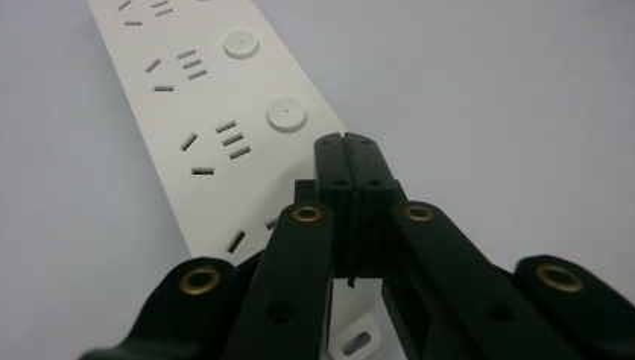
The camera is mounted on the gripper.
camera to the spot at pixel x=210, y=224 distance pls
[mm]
Around 109 mm
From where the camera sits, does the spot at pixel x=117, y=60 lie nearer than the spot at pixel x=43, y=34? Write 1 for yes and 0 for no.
1
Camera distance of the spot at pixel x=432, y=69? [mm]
Around 180 mm
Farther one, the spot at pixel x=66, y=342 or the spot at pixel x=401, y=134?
The spot at pixel x=401, y=134
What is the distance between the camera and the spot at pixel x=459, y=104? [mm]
Around 170 mm
